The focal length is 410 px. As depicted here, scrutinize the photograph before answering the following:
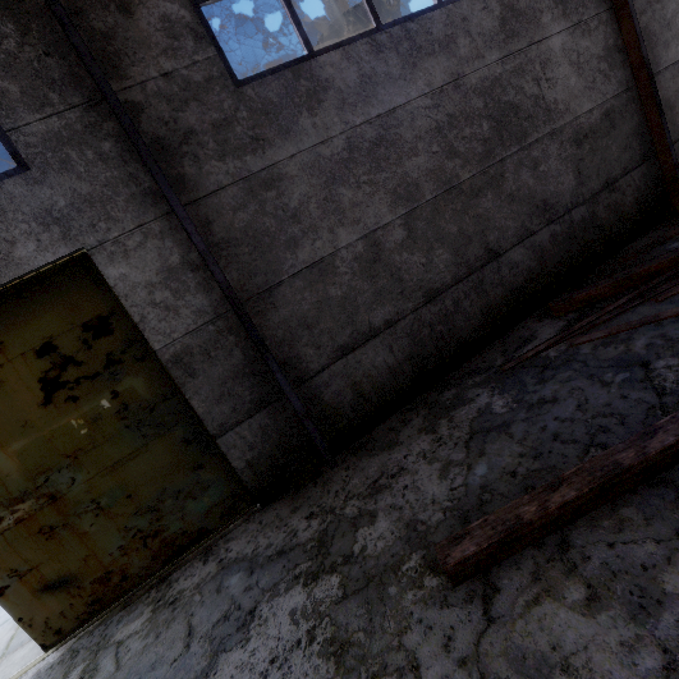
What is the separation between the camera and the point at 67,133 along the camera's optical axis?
4.43 metres

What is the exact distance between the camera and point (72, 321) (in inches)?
192

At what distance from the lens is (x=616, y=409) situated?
4001mm

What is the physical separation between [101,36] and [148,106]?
2.64 feet

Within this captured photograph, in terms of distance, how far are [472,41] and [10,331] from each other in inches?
282

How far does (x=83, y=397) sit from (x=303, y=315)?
2.76 meters

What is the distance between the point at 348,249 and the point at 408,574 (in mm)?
3817

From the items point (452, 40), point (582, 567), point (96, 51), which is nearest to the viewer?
point (582, 567)

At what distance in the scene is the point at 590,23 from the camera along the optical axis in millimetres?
6342

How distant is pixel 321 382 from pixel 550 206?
15.7 ft

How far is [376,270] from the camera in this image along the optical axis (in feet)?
18.8

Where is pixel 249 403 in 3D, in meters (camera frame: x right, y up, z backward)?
(-1.14, -0.81, -5.43)

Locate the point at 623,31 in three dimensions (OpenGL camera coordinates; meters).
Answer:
(4.93, 5.35, -6.53)

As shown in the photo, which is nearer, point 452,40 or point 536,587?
point 536,587

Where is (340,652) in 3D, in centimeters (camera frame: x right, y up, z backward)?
(2, -242, -335)

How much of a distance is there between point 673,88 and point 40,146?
1018 centimetres

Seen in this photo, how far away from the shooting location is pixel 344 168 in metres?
5.40

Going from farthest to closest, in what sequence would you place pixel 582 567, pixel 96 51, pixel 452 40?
pixel 452 40 → pixel 96 51 → pixel 582 567

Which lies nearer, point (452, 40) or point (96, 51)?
point (96, 51)

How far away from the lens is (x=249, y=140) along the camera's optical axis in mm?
4989

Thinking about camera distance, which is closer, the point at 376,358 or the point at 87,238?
the point at 87,238

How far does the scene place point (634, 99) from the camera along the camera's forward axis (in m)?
6.84

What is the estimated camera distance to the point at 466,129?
19.3 feet
